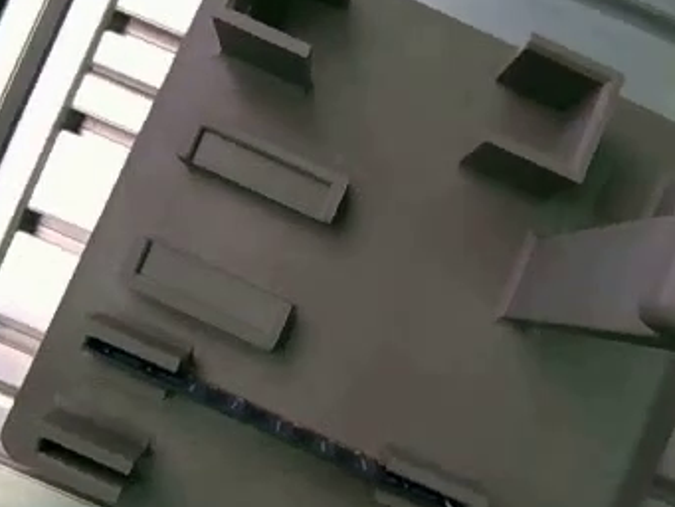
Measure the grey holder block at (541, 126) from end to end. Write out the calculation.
Physical size ~ 4.7 cm
Opposite edges: (516, 186), (573, 53)
Size in the image = sqrt((573 - 516)**2 + (186 - 53)**2) = 145 px
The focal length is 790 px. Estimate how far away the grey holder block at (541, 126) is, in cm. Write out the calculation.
Depth = focal length * physical size / size in the image = 790 * 4.7 / 145 = 25.6 cm
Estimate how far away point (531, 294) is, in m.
0.253
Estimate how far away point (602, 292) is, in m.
0.183
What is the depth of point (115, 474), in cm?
25.7
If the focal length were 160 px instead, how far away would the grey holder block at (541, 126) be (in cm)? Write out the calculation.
Depth = focal length * physical size / size in the image = 160 * 4.7 / 145 = 5.2 cm
